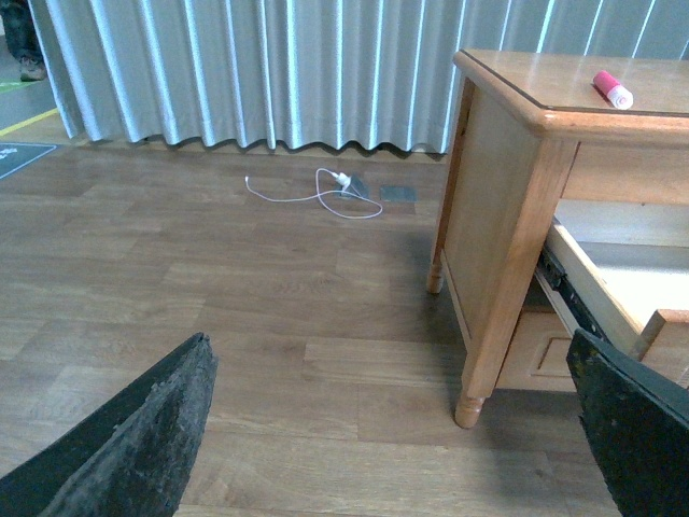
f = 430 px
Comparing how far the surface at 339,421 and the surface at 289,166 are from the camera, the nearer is the surface at 339,421.
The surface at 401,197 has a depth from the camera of 1.410 meters.
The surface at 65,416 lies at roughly 0.690 meters from the camera.
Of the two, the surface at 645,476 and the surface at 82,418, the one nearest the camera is the surface at 645,476.
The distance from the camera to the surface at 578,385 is 0.094 meters.
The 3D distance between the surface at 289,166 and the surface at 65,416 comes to 1.104 meters.
